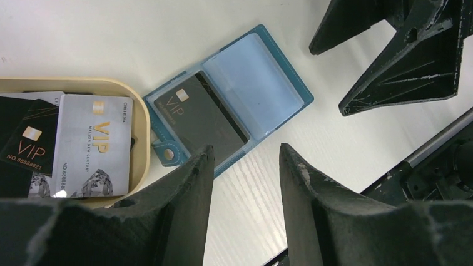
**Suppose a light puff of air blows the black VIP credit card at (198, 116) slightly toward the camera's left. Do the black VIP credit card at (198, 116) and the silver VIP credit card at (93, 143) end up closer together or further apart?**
closer together

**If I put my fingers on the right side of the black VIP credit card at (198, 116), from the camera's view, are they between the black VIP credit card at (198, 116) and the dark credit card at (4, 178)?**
no

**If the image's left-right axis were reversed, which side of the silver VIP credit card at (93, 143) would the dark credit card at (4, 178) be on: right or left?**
right

